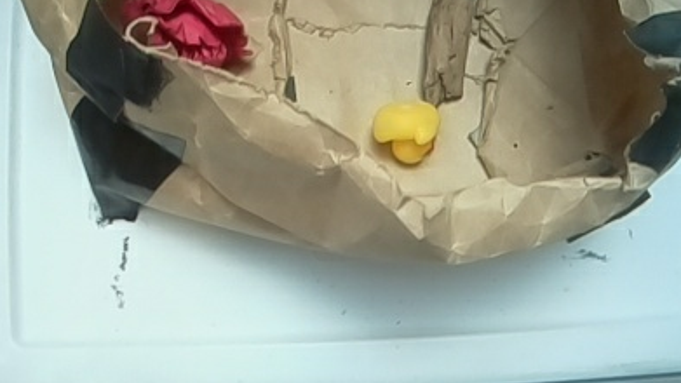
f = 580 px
Next, the distance between the duck at (403, 129) and the white lid at (350, 302). A rough figure will do.
roughly 91 millimetres
What depth does the camera see the duck at? A rough figure will do.
roughly 282 millimetres
Can the hand, opened 13 millimetres, get around the duck? Write 1 for yes and 0 for no.
0
